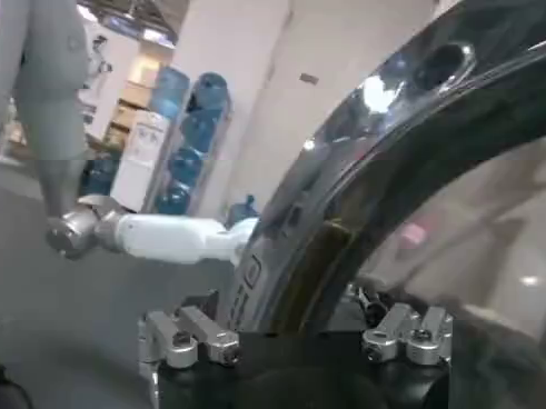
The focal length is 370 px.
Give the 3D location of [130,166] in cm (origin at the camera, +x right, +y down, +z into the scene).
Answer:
(-83.4, -22.4, 216.2)

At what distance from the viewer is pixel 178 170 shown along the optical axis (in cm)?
217.1

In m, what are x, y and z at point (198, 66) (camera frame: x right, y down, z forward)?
(-0.462, -0.857, 2.299)

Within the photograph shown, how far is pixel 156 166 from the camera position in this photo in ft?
7.11

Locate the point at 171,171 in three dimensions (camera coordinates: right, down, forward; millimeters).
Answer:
(-598, -193, 2183)

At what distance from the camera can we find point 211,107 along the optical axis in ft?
6.99

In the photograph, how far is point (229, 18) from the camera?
227.7cm

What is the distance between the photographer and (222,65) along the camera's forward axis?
2.30m

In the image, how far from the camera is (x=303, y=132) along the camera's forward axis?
2373mm

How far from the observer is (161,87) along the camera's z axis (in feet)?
6.99

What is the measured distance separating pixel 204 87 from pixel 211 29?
44.0cm

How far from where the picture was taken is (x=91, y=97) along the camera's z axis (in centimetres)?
232.8

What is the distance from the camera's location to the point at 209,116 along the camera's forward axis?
2139 millimetres
